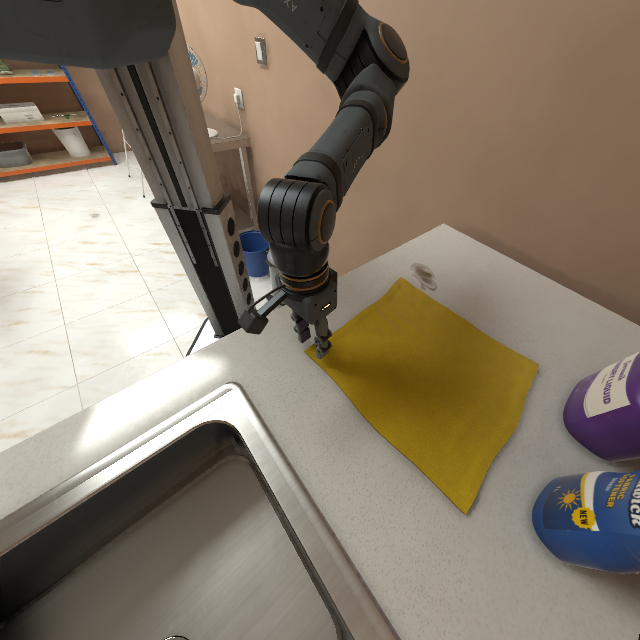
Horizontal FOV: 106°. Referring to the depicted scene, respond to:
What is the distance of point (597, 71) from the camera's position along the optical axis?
0.468 meters

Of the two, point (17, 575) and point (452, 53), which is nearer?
point (17, 575)

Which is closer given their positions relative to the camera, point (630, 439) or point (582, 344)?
point (630, 439)

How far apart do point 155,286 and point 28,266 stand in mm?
1015

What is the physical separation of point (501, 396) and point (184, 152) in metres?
0.867

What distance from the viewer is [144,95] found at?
20.03 inches

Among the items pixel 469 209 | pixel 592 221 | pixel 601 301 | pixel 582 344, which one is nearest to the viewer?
pixel 582 344

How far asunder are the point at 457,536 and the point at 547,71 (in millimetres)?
895

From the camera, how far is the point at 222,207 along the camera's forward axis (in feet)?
2.344

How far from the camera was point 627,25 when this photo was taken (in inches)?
16.72

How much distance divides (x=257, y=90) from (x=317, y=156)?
1521 millimetres

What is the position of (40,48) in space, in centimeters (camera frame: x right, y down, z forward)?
(-38.9, -37.8, 33.2)

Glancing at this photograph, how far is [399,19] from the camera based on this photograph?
0.671m

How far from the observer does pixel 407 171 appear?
850 millimetres

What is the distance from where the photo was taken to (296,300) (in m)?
0.298

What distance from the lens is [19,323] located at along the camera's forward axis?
1.502 metres

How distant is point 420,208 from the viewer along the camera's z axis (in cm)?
87.5

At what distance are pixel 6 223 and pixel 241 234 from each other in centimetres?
224.3

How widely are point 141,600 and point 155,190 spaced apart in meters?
0.870

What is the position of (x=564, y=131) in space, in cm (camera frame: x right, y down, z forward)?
(54.8, -42.2, 53.4)

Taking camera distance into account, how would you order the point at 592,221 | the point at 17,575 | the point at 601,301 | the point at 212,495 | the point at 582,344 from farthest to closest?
the point at 601,301 → the point at 592,221 → the point at 582,344 → the point at 212,495 → the point at 17,575

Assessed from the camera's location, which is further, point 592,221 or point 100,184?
point 100,184

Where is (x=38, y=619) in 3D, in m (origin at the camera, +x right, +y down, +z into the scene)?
(-0.406, 0.432, 0.344)
